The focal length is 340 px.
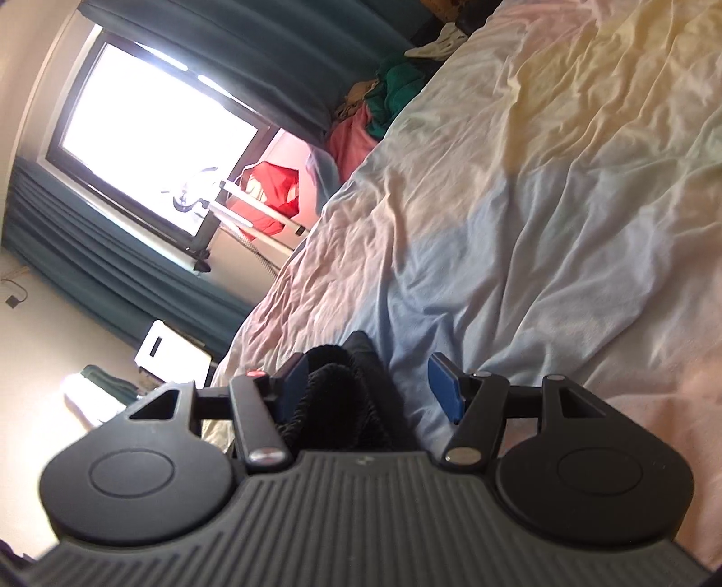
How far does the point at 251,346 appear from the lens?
66.4 centimetres

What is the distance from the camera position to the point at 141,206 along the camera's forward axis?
1.704 meters

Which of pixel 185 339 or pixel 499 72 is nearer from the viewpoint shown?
pixel 499 72

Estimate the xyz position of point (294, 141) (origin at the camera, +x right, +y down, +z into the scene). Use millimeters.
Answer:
(-355, -682, 1526)

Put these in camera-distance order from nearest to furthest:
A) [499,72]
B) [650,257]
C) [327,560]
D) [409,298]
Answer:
[327,560]
[650,257]
[409,298]
[499,72]

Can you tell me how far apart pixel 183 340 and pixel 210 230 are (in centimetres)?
67.2

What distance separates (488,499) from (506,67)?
58.2 cm

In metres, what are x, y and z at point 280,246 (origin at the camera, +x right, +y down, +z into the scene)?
(-0.344, -0.136, 1.291)

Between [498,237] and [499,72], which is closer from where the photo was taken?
[498,237]

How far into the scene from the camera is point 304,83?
55.76 inches

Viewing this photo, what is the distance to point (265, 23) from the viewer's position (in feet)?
4.043

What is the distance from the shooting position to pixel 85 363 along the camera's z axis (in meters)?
1.483

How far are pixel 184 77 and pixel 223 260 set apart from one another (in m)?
1.119

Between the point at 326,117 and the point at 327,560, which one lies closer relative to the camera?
the point at 327,560

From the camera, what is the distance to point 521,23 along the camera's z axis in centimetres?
45.6

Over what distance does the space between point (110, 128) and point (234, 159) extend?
2.919 feet

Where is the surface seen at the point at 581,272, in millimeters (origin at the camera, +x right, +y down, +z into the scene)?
(151, -6, 202)

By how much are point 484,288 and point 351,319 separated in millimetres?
214

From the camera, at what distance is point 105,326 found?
70.23 inches

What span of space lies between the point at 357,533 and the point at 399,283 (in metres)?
0.341

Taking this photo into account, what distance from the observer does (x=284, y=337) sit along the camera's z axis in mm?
596

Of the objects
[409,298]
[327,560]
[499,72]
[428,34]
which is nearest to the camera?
[327,560]

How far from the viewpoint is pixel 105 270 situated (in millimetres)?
1651
